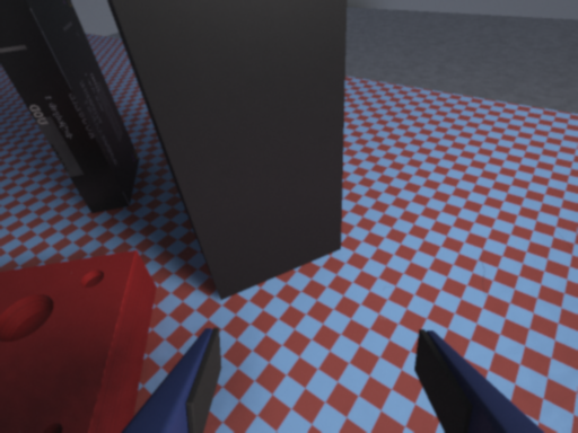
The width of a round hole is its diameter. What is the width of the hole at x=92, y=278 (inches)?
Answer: Roughly 0.6 inches
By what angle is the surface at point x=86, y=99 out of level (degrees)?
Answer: Roughly 90 deg
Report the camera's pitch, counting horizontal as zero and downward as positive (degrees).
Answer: Roughly 41 deg
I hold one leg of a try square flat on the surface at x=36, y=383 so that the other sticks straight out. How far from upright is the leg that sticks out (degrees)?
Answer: Roughly 0 deg
